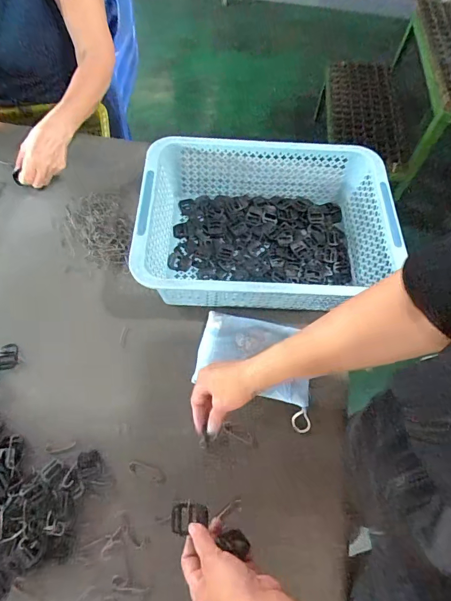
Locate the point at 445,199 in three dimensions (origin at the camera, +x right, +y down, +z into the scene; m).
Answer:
(0.807, -0.372, 1.437)

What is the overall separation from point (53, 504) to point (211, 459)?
203 millimetres

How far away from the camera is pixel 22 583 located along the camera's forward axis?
0.45 meters

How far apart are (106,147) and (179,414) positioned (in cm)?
58.5

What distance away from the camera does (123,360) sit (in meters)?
0.58

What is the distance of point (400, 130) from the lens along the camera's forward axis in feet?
4.97

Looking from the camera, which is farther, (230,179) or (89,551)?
(230,179)

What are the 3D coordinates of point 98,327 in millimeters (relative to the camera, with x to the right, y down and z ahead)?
(-202, 42, 619)

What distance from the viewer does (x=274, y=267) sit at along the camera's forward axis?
67.1 centimetres

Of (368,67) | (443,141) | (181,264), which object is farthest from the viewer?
(368,67)

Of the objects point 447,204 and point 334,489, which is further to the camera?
point 447,204

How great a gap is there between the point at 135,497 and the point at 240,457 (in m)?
0.14

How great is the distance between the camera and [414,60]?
1.66 m

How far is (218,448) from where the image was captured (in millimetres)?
531

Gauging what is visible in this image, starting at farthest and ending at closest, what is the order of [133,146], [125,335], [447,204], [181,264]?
[447,204] > [133,146] > [181,264] > [125,335]

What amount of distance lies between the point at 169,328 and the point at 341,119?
1244mm

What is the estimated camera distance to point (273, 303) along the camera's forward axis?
2.069ft

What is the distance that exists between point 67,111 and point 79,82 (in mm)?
160

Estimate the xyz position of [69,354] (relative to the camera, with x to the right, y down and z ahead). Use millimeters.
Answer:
(-239, 83, 595)

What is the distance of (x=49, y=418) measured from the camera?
0.54m

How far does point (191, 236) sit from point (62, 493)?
0.43m

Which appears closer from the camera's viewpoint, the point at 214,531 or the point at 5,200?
the point at 214,531

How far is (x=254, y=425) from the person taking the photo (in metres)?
0.55
